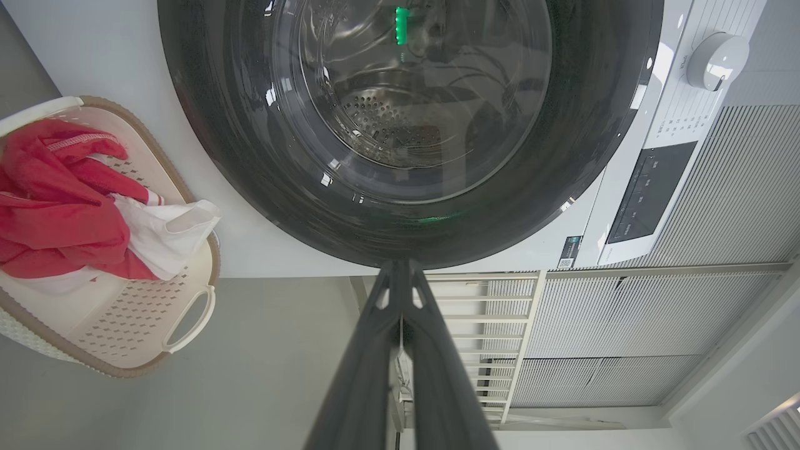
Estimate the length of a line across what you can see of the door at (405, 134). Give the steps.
Physical span ≈ 49.0 cm
Opposite edges: (196, 134), (624, 134)
Apparent span = 624 − 196 = 428 px
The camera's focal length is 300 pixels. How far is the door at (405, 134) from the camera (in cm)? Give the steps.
Depth = focal length × physical span / apparent span = 300 × 49.0 / 428 = 34.3 cm
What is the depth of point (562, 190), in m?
0.372
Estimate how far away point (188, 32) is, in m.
0.291
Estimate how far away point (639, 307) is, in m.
1.884
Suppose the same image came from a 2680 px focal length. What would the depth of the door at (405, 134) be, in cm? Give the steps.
Depth = focal length × physical span / apparent span = 2680 × 49.0 / 428 = 306.8 cm
